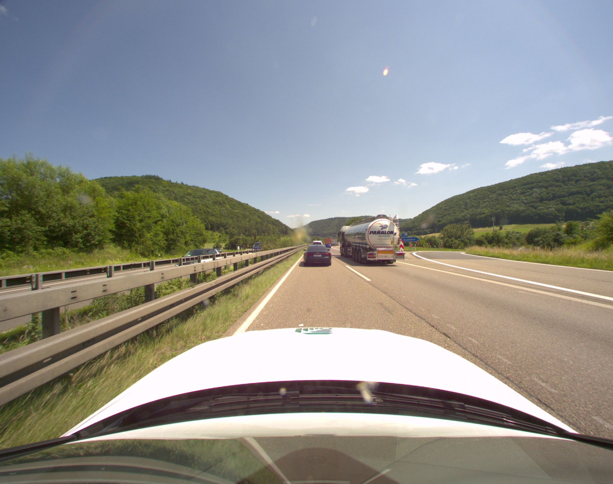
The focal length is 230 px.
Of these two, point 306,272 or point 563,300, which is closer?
point 563,300

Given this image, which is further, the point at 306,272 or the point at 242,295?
the point at 306,272

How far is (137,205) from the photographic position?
32.7m

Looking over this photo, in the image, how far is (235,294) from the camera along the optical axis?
19.1 feet

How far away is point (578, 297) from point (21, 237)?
114 feet

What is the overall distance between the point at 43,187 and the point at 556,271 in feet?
128

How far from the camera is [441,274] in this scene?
1029cm

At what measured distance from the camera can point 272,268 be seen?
11.9 metres

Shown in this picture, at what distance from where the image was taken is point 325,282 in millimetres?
8834

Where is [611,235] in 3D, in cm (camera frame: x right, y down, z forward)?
(3011, -46, 2293)

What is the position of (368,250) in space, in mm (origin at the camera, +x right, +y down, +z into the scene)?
(4078, 713, 16138)

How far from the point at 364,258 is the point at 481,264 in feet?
24.4

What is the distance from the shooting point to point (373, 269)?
12837 mm

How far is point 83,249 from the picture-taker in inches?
1041

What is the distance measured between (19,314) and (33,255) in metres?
30.0

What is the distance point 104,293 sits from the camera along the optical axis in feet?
8.60

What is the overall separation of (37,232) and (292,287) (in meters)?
29.2

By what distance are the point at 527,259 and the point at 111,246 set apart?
148 ft

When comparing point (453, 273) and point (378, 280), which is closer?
point (378, 280)

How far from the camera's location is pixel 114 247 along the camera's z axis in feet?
102

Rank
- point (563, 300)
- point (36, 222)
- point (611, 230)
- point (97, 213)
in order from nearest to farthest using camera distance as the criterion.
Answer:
1. point (563, 300)
2. point (36, 222)
3. point (611, 230)
4. point (97, 213)

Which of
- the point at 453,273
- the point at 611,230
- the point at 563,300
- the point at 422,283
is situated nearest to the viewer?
the point at 563,300

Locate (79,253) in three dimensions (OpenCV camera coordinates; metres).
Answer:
(-25.50, 1.41, 25.29)
